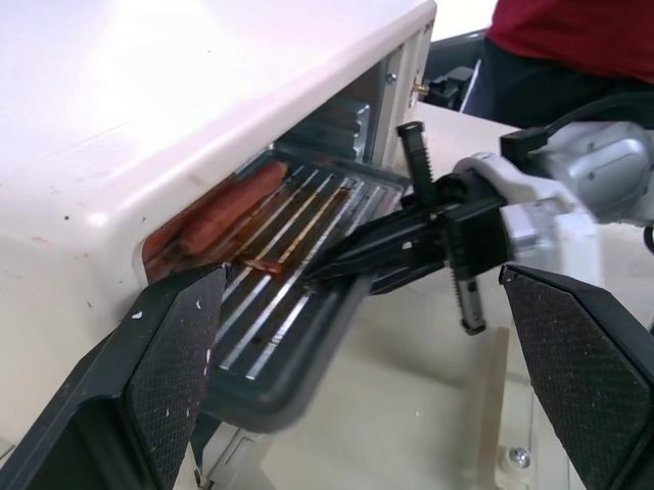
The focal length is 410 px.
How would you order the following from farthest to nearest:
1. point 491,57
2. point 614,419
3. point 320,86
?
point 491,57, point 320,86, point 614,419

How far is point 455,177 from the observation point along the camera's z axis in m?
0.22

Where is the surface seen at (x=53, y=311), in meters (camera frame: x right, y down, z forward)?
(-0.062, 0.015, 0.091)

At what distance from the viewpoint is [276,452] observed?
0.706ft

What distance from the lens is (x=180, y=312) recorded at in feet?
0.25

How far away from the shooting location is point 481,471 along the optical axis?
0.711ft

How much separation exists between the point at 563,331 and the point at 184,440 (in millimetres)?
74

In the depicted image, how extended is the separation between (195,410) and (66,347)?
0.04 metres

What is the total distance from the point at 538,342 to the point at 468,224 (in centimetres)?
10.6

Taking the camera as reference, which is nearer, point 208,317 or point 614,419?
point 614,419

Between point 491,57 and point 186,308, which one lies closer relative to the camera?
point 186,308

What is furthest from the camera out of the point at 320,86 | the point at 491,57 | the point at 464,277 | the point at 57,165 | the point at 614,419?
the point at 491,57

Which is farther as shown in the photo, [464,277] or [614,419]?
[464,277]

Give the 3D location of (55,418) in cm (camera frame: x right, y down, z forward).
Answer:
(-3.7, 2.3, 5.4)

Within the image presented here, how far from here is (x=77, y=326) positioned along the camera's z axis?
3.56 inches

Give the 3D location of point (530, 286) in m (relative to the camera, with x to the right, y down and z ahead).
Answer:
(0.046, 0.009, 0.090)

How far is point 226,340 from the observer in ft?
0.60

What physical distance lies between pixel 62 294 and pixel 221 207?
0.543 feet

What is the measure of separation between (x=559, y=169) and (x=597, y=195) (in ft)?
0.09

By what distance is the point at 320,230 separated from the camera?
255 millimetres

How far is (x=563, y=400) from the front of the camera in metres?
0.08

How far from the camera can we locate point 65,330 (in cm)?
9.3

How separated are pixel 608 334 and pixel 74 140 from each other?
12.0 cm
